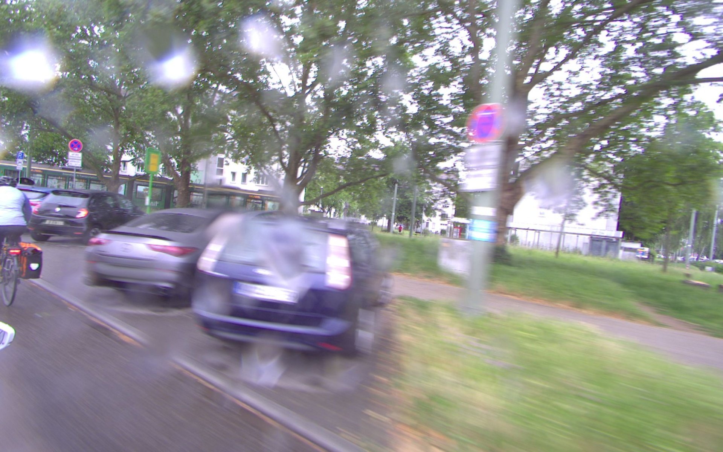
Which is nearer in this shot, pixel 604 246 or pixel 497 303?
pixel 497 303

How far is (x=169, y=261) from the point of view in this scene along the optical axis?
515 centimetres

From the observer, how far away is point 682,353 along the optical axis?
5.60 m

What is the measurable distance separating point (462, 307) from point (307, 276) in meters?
4.63

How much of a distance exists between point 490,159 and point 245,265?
12.5 feet

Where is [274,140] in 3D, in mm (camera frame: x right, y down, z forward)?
(-4024, -4182, 16846)

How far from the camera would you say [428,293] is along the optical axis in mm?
8184

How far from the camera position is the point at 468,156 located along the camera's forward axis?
5836 mm

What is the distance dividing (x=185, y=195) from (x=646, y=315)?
24.3 m

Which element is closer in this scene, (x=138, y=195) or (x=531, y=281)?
(x=531, y=281)

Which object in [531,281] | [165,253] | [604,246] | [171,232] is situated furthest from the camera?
[604,246]

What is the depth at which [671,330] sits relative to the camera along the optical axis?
6905 millimetres

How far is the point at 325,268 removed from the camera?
11.8 feet

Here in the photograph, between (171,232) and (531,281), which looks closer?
(171,232)

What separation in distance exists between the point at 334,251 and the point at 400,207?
48259mm

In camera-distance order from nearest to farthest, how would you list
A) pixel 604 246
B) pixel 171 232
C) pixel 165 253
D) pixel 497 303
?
pixel 165 253 < pixel 171 232 < pixel 497 303 < pixel 604 246

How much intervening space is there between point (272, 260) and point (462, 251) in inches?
290

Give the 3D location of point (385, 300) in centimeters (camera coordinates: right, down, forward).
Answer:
(41, 113, 681)

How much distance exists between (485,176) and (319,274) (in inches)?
128

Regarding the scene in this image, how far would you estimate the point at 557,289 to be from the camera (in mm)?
8677

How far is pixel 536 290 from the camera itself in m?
8.77

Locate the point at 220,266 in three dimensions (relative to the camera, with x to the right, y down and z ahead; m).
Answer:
(-1.35, 0.28, 3.51)

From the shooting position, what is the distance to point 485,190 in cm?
546
